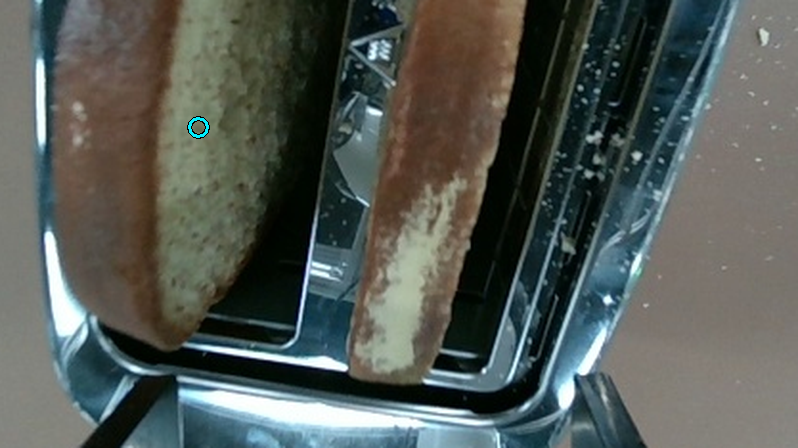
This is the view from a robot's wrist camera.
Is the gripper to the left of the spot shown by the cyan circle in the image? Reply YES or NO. NO
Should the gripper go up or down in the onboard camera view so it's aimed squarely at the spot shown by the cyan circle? up
